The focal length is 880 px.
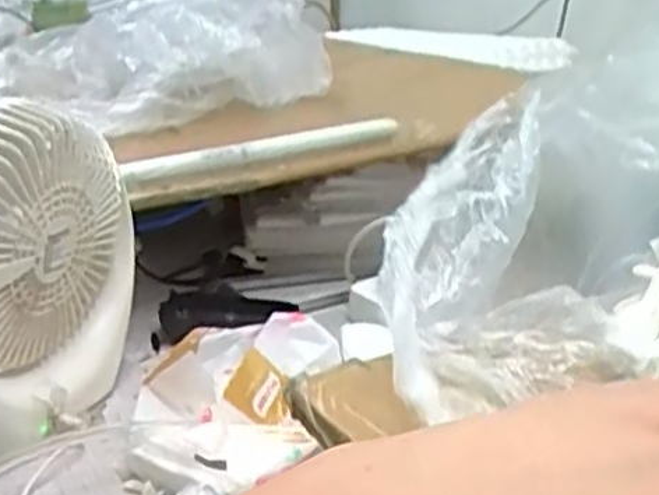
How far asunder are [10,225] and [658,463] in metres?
0.42

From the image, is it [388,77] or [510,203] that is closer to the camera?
[510,203]

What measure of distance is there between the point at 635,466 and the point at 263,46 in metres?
0.81

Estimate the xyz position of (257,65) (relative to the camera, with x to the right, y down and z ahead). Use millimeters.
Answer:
(-76, -193, 934)

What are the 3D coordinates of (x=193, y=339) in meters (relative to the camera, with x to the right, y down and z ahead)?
(-0.088, 0.059, 0.566)

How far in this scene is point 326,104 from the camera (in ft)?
3.37

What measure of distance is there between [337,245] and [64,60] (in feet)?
1.49

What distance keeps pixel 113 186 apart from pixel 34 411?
0.16m

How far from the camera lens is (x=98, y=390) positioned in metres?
0.61

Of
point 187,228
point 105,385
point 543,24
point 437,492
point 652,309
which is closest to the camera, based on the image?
point 437,492

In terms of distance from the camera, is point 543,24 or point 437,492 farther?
point 543,24

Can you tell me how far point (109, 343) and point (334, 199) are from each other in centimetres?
34.0

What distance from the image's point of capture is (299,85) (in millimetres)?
1008

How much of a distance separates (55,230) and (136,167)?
0.17 meters

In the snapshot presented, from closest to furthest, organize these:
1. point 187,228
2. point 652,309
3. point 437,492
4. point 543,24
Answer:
point 437,492 → point 652,309 → point 187,228 → point 543,24

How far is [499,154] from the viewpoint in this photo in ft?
1.55

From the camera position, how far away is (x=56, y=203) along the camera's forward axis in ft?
1.75

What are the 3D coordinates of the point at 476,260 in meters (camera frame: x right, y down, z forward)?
(0.072, 0.007, 0.433)

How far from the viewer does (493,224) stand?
0.44m

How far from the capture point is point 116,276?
2.050 ft

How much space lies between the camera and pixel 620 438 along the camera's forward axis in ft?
0.55

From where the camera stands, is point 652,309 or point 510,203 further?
point 510,203

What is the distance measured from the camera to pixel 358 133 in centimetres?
78.6
